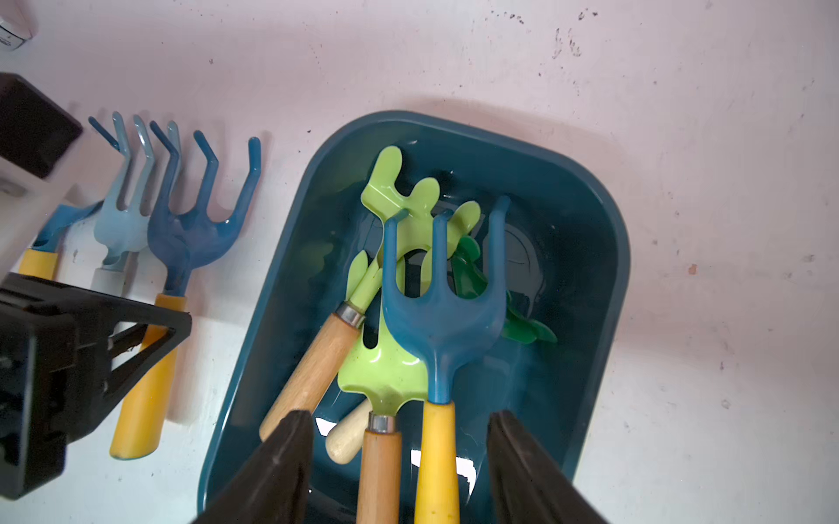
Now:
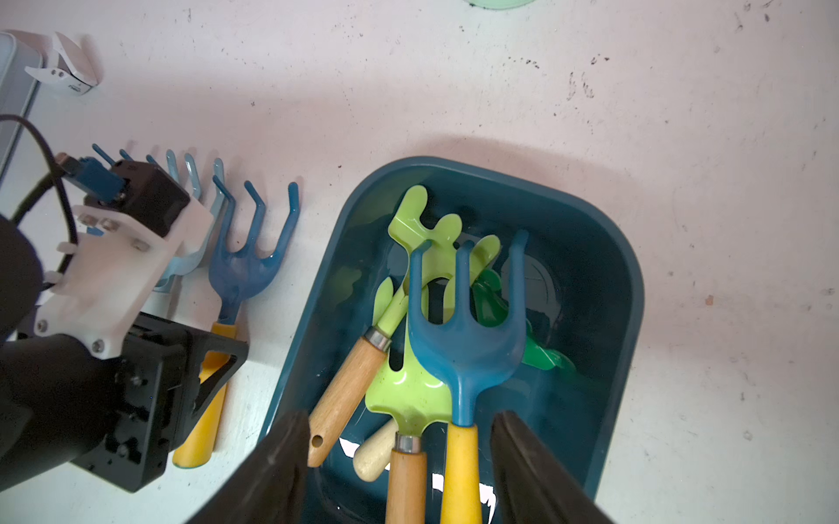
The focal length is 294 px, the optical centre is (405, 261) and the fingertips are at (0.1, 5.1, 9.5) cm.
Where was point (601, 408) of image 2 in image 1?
[583, 381]
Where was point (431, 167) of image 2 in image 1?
[405, 124]
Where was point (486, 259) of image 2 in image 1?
[465, 228]
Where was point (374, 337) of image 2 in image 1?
[346, 313]
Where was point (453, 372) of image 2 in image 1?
[429, 348]
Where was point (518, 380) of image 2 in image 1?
[498, 354]
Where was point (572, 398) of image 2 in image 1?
[553, 371]
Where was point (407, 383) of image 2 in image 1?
[382, 361]
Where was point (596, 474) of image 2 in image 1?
[577, 448]
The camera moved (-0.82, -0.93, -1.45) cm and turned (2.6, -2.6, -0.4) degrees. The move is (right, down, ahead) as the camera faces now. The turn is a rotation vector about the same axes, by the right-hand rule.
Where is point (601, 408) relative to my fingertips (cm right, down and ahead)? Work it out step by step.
In image 1: (583, 381)
Lens distortion: small
With the camera's turn undone = (583, 381) rotated by (-2.6, 2.6, 0.4) degrees = (605, 402)
Shift in y = 402 - 408 = -6 px, too small to triangulate
Depth by eye ≈ 14.3 cm
Right of the camera ≈ 9.6 cm
Down from the camera ≈ 6.7 cm
Offset = (right, down, depth) - fingertips = (9.6, 6.7, 14.3) - (0.1, 5.1, 9.5) = (9.5, 1.6, 4.8) cm
Would the fingertips close on that exact spot? no
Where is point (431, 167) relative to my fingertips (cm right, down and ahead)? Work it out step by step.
In image 1: (405, 124)
Lens distortion: small
With the camera's turn undone = (405, 124) rotated by (-2.6, 2.6, 0.4) degrees = (419, 140)
Shift in y = 140 - 167 = -27 px
Pixels from centre = 140 - 261 = -121 px
Depth = (focal length · move down - pixels from centre · move ahead) / shift = (294 · (-0.93) - (-121) · (-1.45)) / (-27) = (-273.42 - 175.45) / (-27) = -448.87 / (-27) = 16.6 cm
Right of the camera ≈ 1.4 cm
Down from the camera ≈ -4.9 cm
Offset = (right, down, depth) - fingertips = (1.4, -4.9, 16.6) - (0.1, 5.1, 9.5) = (1.3, -10.0, 7.1) cm
Would the fingertips close on that exact spot? no
